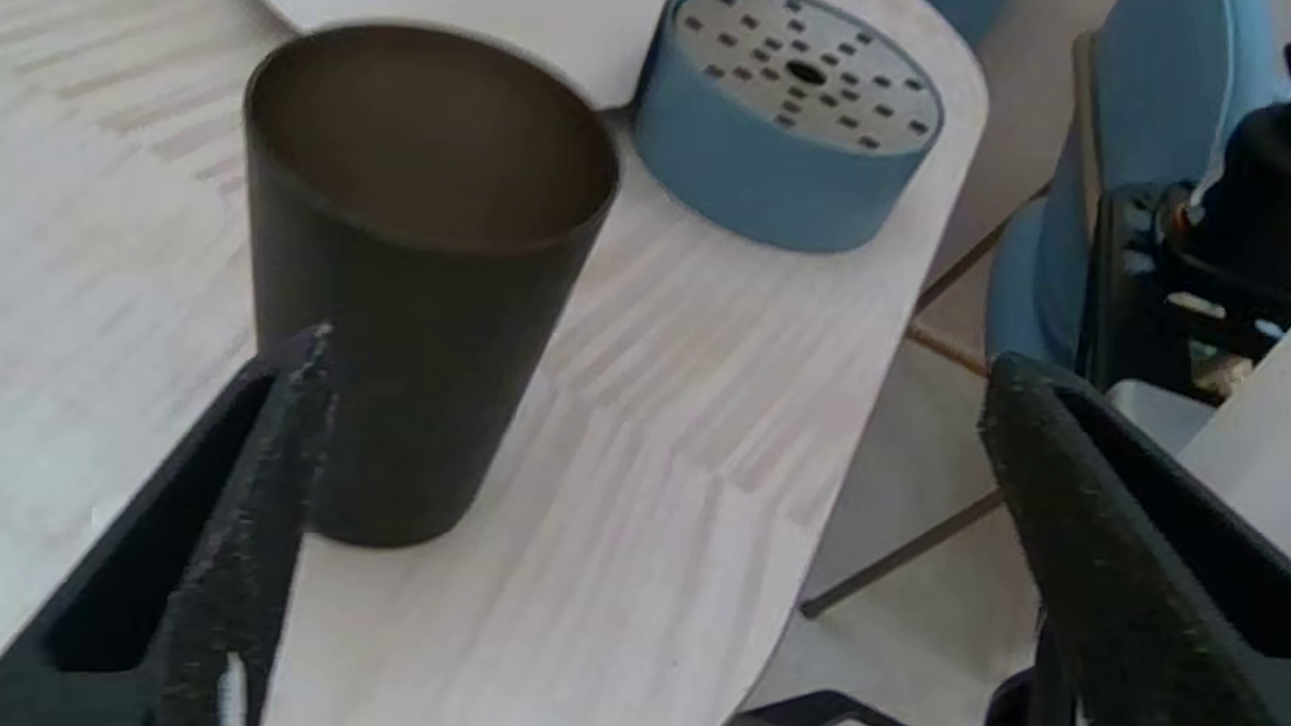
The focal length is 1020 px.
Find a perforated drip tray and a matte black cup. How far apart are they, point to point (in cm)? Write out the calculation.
Perforated drip tray: at (785, 53), depth ≈ 43.0 cm
Matte black cup: at (431, 155), depth ≈ 25.4 cm
Gap in the image plane ≈ 15.2 cm
Depth gap = 43.0 − 25.4 = 17.6 cm
Total distance = √(gap in the image plane² + depth gap²) = √(15.2² + 17.6²) = 23.3 cm
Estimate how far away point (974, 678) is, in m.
1.217
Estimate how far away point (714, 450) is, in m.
0.341
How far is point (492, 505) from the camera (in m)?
0.310
